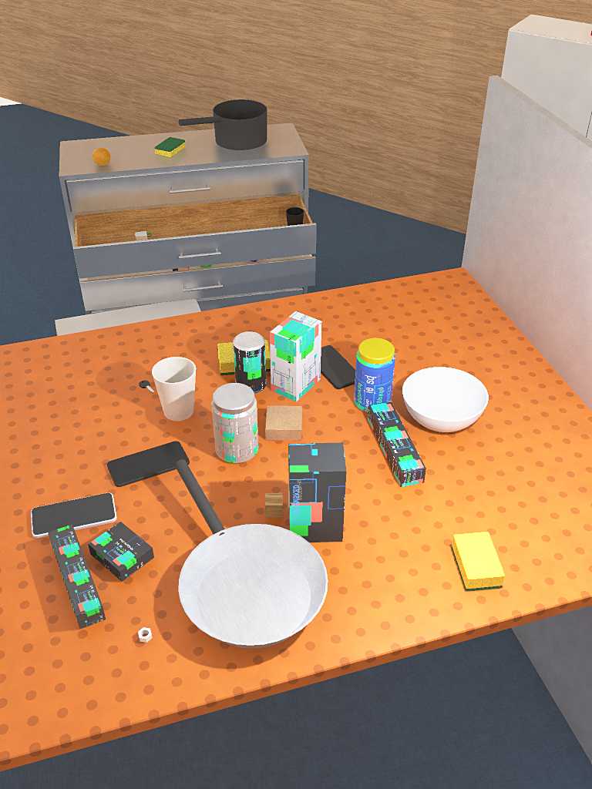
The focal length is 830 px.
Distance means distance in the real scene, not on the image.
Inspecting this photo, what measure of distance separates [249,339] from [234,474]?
295mm

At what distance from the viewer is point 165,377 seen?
5.591ft

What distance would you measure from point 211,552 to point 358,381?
484 millimetres

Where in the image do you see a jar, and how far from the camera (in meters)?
[374, 373], 1.649 meters

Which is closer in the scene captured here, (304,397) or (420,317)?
(304,397)

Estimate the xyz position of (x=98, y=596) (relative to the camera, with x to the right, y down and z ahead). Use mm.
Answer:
(-314, 322, 1325)

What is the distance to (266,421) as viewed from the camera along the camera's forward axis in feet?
5.440

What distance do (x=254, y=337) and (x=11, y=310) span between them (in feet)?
6.955

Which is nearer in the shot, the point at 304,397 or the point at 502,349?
the point at 304,397

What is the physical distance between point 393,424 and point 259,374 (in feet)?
0.996

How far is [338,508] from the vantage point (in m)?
1.405

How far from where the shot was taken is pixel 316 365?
1.766 metres

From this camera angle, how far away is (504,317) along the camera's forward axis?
1.989m

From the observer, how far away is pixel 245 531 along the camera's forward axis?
1431 millimetres

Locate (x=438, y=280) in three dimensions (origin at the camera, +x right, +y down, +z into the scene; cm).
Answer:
(36.4, -29.1, 211.9)

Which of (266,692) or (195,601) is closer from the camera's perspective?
(266,692)

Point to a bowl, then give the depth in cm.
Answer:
(444,398), 174.2 cm

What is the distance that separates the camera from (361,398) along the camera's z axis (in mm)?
1703

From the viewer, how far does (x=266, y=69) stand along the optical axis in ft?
13.586
